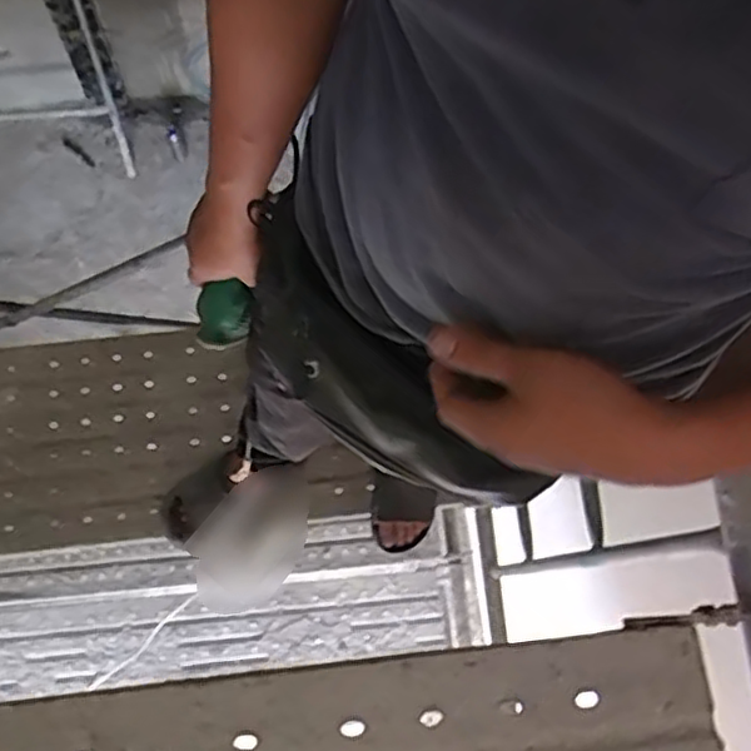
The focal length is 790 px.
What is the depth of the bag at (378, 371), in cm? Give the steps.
Edge pixels: (258, 205), (527, 501)
True size: about 30.1 cm
Size in the image = sqrt((527 - 258)^2 + (501 - 205)^2) = 400 px
Depth = focal length * true size / size in the image = 790 * 30.1 / 400 = 59.4 cm
